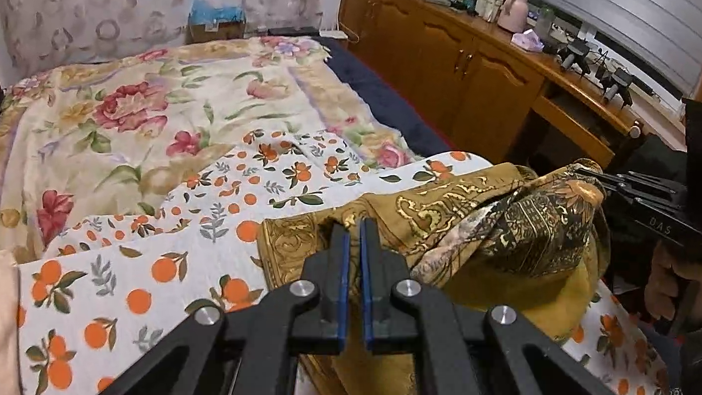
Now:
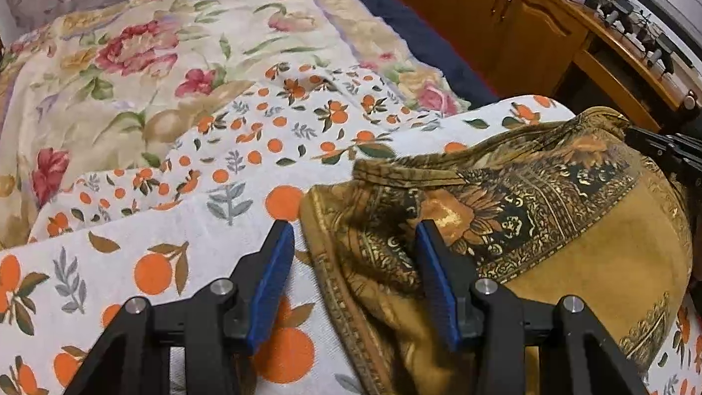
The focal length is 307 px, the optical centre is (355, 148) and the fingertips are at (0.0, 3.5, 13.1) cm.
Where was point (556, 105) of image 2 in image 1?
[472, 158]
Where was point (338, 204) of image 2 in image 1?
[278, 230]
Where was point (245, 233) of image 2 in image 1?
[223, 248]
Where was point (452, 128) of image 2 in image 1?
[369, 182]
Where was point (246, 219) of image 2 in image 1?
[224, 239]
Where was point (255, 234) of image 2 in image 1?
[230, 248]
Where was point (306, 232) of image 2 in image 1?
[260, 247]
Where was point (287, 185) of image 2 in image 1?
[250, 220]
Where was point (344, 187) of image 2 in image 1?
[283, 220]
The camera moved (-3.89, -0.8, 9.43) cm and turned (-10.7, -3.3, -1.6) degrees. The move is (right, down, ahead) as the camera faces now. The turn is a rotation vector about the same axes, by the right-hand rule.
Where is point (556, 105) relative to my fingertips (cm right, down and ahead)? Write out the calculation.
Same point in image 1: (472, 158)
Lens distortion: too large to triangulate
Depth: about 27.2 cm
Right of the camera: about 21.3 cm
Down from the camera: about -4.5 cm
Offset = (right, down, depth) - fingertips = (21.3, -4.5, 27.2) - (0.0, 3.5, 13.1) = (21.3, -8.0, 14.1) cm
Between the fingers? no
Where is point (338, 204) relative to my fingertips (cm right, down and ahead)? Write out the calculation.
Same point in image 1: (278, 230)
Lens distortion: too large to triangulate
Depth: about 14.5 cm
Right of the camera = (x - centre x) * depth / focal length = (338 - 355) * 14.5 / 307 = -0.8 cm
Down from the camera = (y - centre y) * depth / focal length = (204 - 148) * 14.5 / 307 = 2.6 cm
Offset = (right, down, depth) - fingertips = (-0.8, 2.6, 14.5) - (0.0, 3.5, 13.1) = (-0.8, -0.9, 1.4) cm
Between the fingers? no
